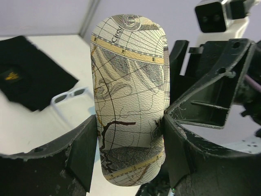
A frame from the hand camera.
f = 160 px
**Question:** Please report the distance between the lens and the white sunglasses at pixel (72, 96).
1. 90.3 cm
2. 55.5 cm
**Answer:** 2

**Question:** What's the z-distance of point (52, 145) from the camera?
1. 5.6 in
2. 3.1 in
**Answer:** 2

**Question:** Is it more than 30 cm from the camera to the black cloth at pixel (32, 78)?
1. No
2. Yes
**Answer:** 2

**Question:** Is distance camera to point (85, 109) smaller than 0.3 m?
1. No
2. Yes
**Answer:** 1

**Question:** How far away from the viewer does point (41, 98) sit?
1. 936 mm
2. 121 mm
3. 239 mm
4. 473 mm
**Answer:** 4

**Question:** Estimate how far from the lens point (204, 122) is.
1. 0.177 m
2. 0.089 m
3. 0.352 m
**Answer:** 1

